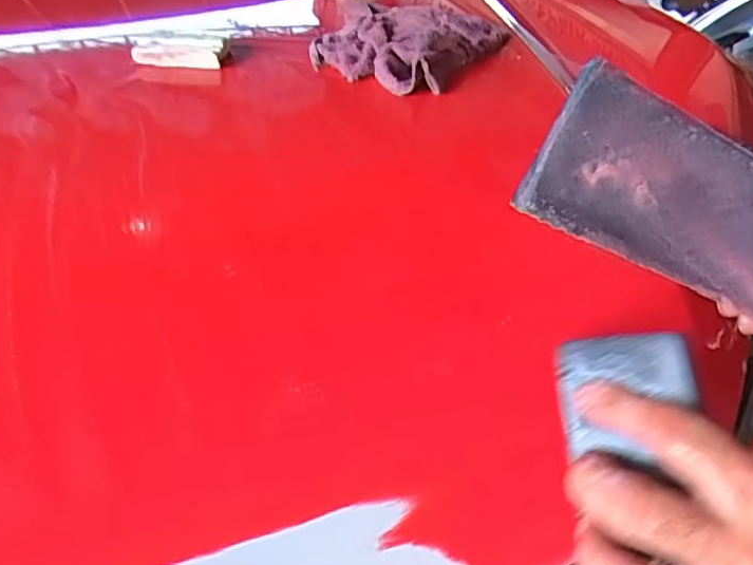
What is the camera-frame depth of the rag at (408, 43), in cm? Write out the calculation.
Edge pixels: (309, 44), (491, 54)
Actual size across the line of sight: about 16.5 cm
Size in pixels = sqrt((491 - 309)^2 + (54 - 44)^2) = 182 px
Focal length: about 640 px
Distance from the camera = focal length * actual size / size in pixels = 640 * 16.5 / 182 = 58.0 cm
